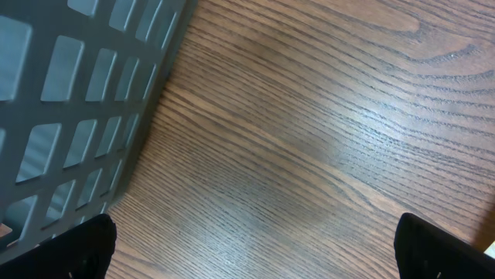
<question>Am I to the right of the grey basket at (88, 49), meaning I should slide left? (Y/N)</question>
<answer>Y.</answer>
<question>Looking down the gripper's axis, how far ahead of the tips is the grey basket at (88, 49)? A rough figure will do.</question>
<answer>Approx. 6 cm.</answer>
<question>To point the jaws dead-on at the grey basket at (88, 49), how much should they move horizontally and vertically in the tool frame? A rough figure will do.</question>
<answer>8 cm to the left, 6 cm up.</answer>
